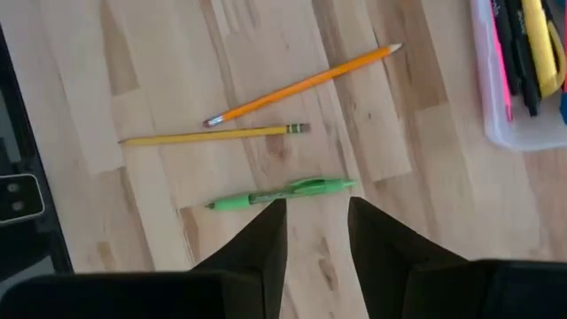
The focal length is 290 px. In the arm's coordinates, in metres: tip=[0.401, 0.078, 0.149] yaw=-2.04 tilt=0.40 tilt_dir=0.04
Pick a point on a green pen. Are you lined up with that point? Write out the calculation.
Green pen: at (312, 186)
Going straight down, the gripper lands at: (335, 178)
Gap right in the image: about -0.020 m
Gap up in the image: about -0.007 m
Image right, in the arm's axes = (cos(yaw), sin(yaw)) = (cos(-2.04), sin(-2.04)) = (-0.452, -0.892)
Image up, in the arm's axes = (-sin(yaw), cos(yaw)) = (0.892, -0.452)
Move = gap right * image right + gap up * image up = -0.020 * (-0.452, -0.892) + (-0.007) * (0.892, -0.452) = (0.003, 0.021) m
Goal = tip + move = (0.401, 0.078) + (0.003, 0.021) = (0.404, 0.099) m
Length of the move = sqrt(0.003^2 + 0.021^2) = 0.021 m
Lined up (within 0.02 m)? 0.021 >= 0.02, so no
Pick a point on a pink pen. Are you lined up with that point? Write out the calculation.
Pink pen: at (497, 42)
Going straight down, the gripper lands at: (335, 178)
Gap right in the image: about 0.125 m
Gap up in the image: about 0.109 m
Image right, in the arm's axes = (cos(yaw), sin(yaw)) = (cos(-2.04), sin(-2.04)) = (-0.452, -0.892)
Image up, in the arm's axes = (-sin(yaw), cos(yaw)) = (0.892, -0.452)
Move = gap right * image right + gap up * image up = 0.125 * (-0.452, -0.892) + 0.109 * (0.892, -0.452) = (0.041, -0.161) m
Goal = tip + move = (0.401, 0.078) + (0.041, -0.161) = (0.442, -0.083) m
Length of the move = sqrt(0.041^2 + (-0.161)^2) = 0.166 m
Lined up (within 0.02 m)? 0.166 >= 0.02, so no
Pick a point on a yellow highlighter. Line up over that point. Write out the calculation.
Yellow highlighter: at (550, 76)
Going straight down, the gripper lands at: (335, 178)
Gap right in the image: about 0.158 m
Gap up in the image: about 0.080 m
Image right, in the arm's axes = (cos(yaw), sin(yaw)) = (cos(-2.04), sin(-2.04)) = (-0.452, -0.892)
Image up, in the arm's axes = (-sin(yaw), cos(yaw)) = (0.892, -0.452)
Move = gap right * image right + gap up * image up = 0.158 * (-0.452, -0.892) + 0.080 * (0.892, -0.452) = (0.000, -0.177) m
Goal = tip + move = (0.401, 0.078) + (0.000, -0.177) = (0.401, -0.099) m
Length of the move = sqrt(0.000^2 + (-0.177)^2) = 0.177 m
Lined up before moving (within 0.02 m)? 0.177 >= 0.02, so no
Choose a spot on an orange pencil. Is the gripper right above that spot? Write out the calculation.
Orange pencil: at (383, 52)
Going straight down, the gripper lands at: (335, 178)
Gap right in the image: about 0.040 m
Gap up in the image: about 0.108 m
Image right, in the arm's axes = (cos(yaw), sin(yaw)) = (cos(-2.04), sin(-2.04)) = (-0.452, -0.892)
Image up, in the arm's axes = (-sin(yaw), cos(yaw)) = (0.892, -0.452)
Move = gap right * image right + gap up * image up = 0.040 * (-0.452, -0.892) + 0.108 * (0.892, -0.452) = (0.078, -0.084) m
Goal = tip + move = (0.401, 0.078) + (0.078, -0.084) = (0.479, -0.006) m
Length of the move = sqrt(0.078^2 + (-0.084)^2) = 0.115 m
Lined up (within 0.02 m)? 0.115 >= 0.02, so no
